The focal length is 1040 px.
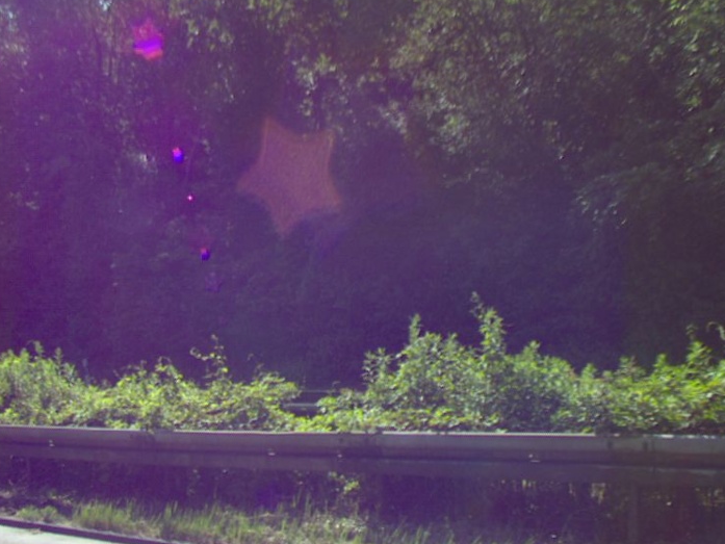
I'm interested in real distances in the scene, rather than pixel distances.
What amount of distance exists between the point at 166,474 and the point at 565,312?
1784 centimetres

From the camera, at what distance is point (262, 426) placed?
28.6 feet

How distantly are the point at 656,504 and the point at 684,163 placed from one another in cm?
2081

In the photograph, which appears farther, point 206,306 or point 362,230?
point 206,306

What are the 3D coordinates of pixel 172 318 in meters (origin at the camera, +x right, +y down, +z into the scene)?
(-5.87, 1.39, 31.44)

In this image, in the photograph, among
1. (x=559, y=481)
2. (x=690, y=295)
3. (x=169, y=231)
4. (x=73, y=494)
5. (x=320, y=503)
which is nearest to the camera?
(x=559, y=481)

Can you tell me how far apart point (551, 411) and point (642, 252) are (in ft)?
54.5

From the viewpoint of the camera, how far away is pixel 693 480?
261 inches

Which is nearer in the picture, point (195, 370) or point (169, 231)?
point (195, 370)

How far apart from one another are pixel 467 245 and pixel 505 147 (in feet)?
7.99

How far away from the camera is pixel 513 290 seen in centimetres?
2532

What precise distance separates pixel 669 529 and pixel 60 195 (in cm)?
3015

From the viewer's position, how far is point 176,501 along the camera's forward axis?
902 centimetres

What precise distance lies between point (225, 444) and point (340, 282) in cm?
2008

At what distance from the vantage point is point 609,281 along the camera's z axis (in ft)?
79.7

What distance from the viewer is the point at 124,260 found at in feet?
108

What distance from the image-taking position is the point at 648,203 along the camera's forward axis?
22270 millimetres

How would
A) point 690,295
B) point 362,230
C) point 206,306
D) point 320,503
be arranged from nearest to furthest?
point 320,503
point 690,295
point 362,230
point 206,306

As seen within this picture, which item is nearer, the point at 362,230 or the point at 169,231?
the point at 362,230

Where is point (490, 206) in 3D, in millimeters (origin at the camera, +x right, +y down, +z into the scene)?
(3061, -1534, 26469)

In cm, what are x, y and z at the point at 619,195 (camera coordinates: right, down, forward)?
(517, -150, 2233)

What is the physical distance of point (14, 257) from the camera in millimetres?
36105

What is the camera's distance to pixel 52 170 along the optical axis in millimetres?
33539
